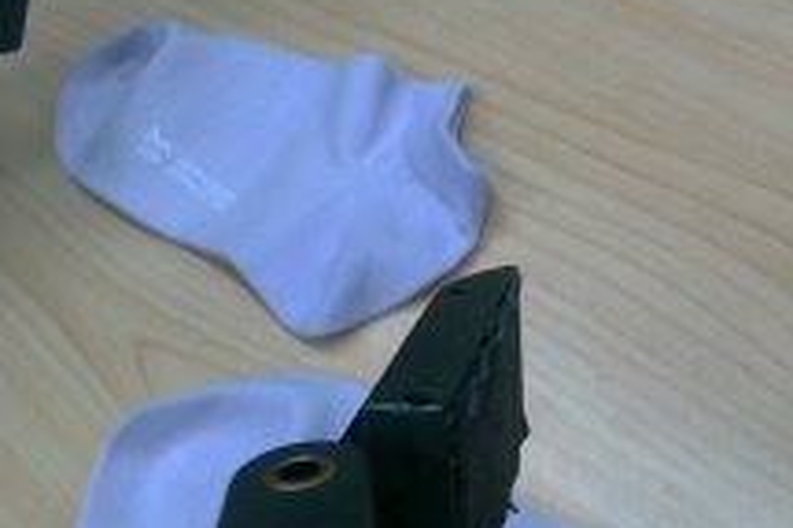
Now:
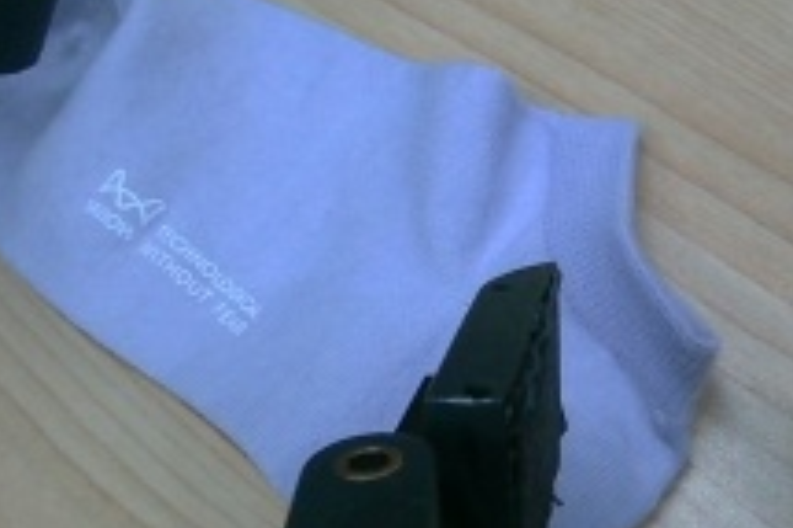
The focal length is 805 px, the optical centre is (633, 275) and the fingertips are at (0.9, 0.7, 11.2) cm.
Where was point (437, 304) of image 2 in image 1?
[340, 180]
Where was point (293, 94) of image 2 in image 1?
[262, 88]
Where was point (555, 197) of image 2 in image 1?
[412, 123]
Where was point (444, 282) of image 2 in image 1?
[345, 169]
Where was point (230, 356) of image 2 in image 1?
[218, 221]
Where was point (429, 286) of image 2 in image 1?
[337, 172]
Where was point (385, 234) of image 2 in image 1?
[313, 150]
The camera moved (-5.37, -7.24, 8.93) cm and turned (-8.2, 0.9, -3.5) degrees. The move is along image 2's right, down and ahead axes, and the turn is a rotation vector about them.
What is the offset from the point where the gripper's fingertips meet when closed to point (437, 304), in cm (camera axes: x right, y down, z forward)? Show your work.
Same point in image 1: (340, 180)
Lens distortion: small
Corrected for the turn = (340, 180) rotated by (8.2, -0.9, 3.5) degrees = (327, 40)
Disparity in y = 40 - 304 = -264 px
Pixels from centre = 40 - 275 = -235 px
Depth = (focal length * move down - pixels from centre * move ahead) / disparity = (805 * (-7.24) - (-235) * 8.93) / (-264) = (-5828.2 - (-2098.55)) / (-264) = -3729.65 / (-264) = 14.1 cm
Right of the camera = (x - centre x) * depth / focal length = (437 - 633) * 14.1 / 805 = -3.4 cm
Down from the camera = (y - centre y) * depth / focal length = (304 - 275) * 14.1 / 805 = 0.5 cm
From the fingertips = (right, down, depth) - fingertips = (-3.4, 0.5, 14.1) - (0.9, 0.7, 11.2) = (-4.3, -0.2, 2.9) cm
Is that point where the fingertips would close? no
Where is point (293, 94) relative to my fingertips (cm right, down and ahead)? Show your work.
Same point in image 1: (262, 88)
Lens distortion: small
Corrected for the turn = (262, 88) rotated by (8.2, -0.9, 3.5) degrees = (245, -65)
Disparity in y = -65 - 94 = -159 px
Pixels from centre = -65 - 275 = -340 px
Depth = (focal length * move down - pixels from centre * move ahead) / disparity = (805 * (-7.24) - (-340) * 8.93) / (-159) = (-5828.2 - (-3036.2)) / (-159) = -2792 / (-159) = 17.6 cm
Right of the camera = (x - centre x) * depth / focal length = (293 - 633) * 17.6 / 805 = -7.4 cm
Down from the camera = (y - centre y) * depth / focal length = (94 - 275) * 17.6 / 805 = -4.0 cm
From the fingertips = (right, down, depth) - fingertips = (-7.4, -4.0, 17.6) - (0.9, 0.7, 11.2) = (-8.3, -4.7, 6.4) cm
Is that point where the fingertips would close? no
